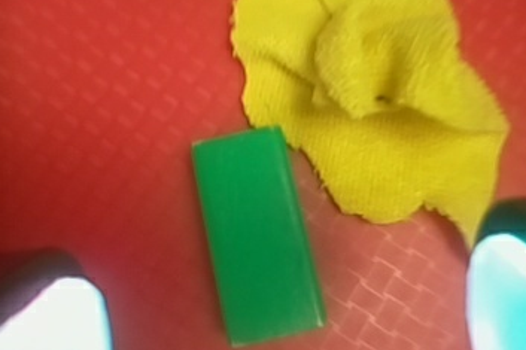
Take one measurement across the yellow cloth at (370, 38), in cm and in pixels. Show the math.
Real size ≈ 7.4 cm
Edges: (244, 98), (447, 2)
Apparent size = √((447 − 244)² + (98 − 2)²) = 225 px
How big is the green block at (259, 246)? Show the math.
Real size ≈ 5.9 cm
Edges: (234, 136), (279, 335)
Apparent size = √((279 − 234)² + (335 − 136)²) = 204 px
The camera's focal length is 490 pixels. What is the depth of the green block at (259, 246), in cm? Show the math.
Depth = focal length × real size / apparent size = 490 × 5.9 / 204 = 14.2 cm
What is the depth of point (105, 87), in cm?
16.8
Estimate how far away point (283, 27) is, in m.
0.17
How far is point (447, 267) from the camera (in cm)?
15.6
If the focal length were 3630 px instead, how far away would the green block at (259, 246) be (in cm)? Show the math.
Depth = focal length × real size / apparent size = 3630 × 5.9 / 204 = 105.0 cm
